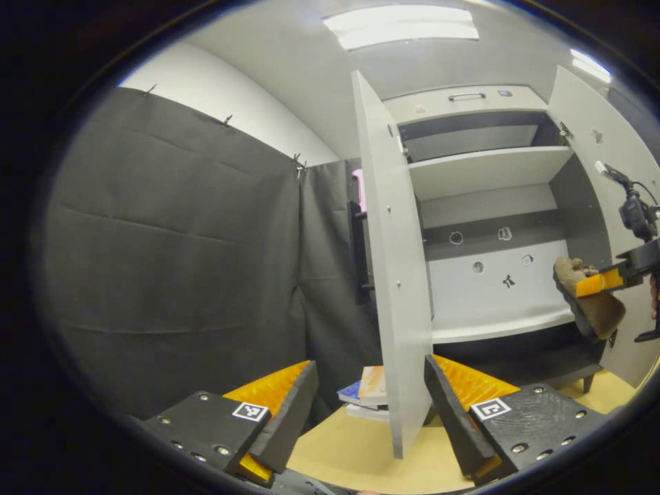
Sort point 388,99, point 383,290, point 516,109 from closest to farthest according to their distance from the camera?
1. point 383,290
2. point 516,109
3. point 388,99

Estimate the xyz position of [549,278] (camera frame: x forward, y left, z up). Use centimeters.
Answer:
(41.5, -66.8, -11.0)

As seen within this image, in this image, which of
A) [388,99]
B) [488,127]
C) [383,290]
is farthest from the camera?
[388,99]

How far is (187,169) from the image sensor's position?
836mm

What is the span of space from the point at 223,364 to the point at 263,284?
1.632ft

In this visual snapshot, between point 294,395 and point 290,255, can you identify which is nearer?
point 294,395

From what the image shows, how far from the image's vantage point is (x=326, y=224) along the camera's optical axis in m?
1.29

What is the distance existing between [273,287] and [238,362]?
483 mm

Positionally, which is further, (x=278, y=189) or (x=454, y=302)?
(x=278, y=189)

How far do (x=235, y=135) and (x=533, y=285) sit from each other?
1651 mm

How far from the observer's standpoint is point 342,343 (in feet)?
3.60

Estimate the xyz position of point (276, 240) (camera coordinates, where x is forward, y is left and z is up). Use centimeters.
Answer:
(121.3, 30.2, 4.6)

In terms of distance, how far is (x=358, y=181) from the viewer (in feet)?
4.26

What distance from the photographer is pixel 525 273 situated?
0.47 meters

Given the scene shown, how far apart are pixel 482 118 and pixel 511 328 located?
2.117ft

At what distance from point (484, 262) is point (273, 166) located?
1.32 metres

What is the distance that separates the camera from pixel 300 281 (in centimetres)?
128.9

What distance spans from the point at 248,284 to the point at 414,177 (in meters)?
0.89

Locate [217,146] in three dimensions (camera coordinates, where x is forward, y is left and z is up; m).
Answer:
(0.985, 0.649, 0.625)

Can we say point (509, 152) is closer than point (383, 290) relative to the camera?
No

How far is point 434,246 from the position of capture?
2.242 feet

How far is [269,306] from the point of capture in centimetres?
105.5

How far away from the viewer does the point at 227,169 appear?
103.2 cm
